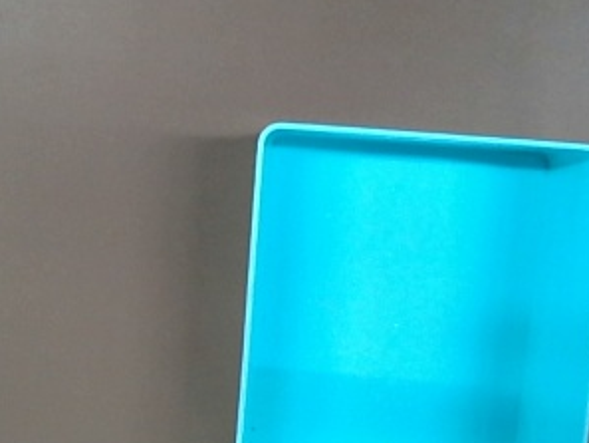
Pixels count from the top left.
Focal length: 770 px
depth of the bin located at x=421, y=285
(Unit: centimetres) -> 62.6 centimetres.
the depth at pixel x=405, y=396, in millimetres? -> 640 millimetres.
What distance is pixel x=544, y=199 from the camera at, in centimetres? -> 62.1 centimetres.
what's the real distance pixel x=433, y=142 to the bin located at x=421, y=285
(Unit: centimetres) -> 12.1 centimetres.
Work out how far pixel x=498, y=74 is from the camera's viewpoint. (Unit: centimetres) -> 60.4 centimetres.
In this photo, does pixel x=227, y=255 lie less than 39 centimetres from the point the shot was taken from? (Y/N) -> N.
